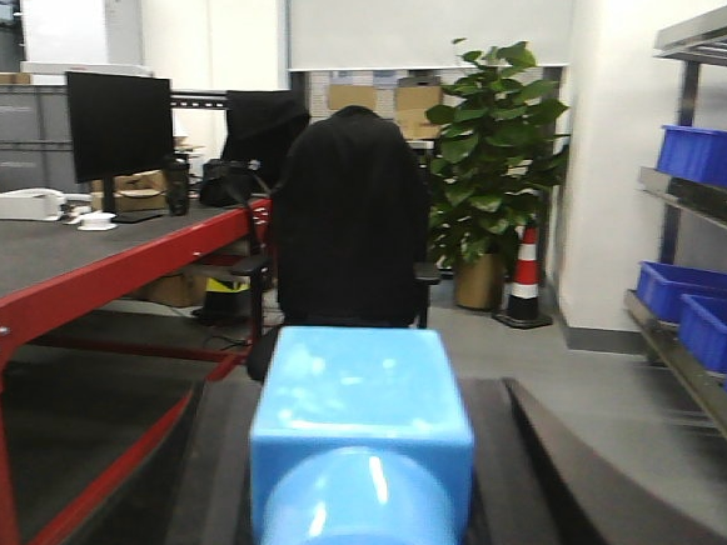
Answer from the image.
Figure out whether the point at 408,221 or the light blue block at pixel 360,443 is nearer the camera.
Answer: the light blue block at pixel 360,443
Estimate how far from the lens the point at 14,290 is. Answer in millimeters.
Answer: ~1257 millimeters
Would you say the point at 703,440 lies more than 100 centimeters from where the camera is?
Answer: yes
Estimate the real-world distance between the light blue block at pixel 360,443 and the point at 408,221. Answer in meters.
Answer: ~2.017 meters
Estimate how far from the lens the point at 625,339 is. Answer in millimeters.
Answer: ~2867 millimeters
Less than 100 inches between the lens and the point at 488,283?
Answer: no
